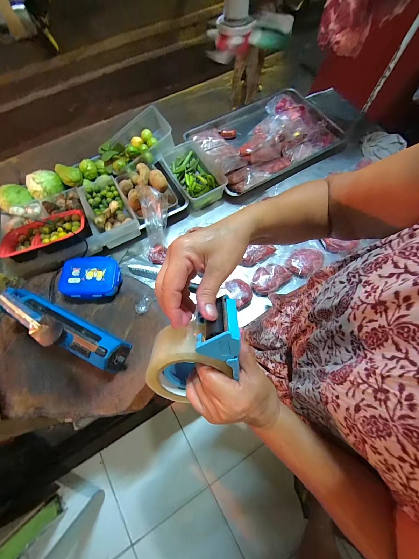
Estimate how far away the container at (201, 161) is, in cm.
82.9
